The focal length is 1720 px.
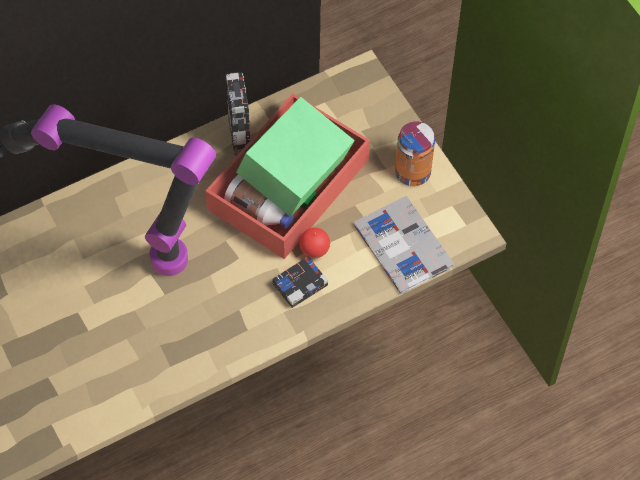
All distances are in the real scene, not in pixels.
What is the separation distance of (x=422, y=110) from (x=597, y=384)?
3.096 ft

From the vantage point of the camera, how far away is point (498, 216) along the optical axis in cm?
420.9

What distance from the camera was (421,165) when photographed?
3.535m

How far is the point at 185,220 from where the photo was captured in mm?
3562

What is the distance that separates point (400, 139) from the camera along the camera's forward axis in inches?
137.81

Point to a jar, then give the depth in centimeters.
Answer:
(414, 154), 350.1 centimeters

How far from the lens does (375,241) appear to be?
353.0 cm

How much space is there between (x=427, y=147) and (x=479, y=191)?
0.784 meters

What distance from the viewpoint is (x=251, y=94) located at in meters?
4.161

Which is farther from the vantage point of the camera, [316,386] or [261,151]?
[316,386]

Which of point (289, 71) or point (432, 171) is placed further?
point (289, 71)

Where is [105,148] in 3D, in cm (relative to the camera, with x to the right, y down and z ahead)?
(-39.5, -16.8, 316.6)

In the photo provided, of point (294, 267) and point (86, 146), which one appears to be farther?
point (294, 267)

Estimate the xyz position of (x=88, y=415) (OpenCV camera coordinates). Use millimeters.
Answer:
(-450, 341, 3342)

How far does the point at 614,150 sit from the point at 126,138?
996 mm

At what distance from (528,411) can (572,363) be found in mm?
182

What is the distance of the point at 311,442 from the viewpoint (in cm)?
432.5

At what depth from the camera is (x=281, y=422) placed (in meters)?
4.351
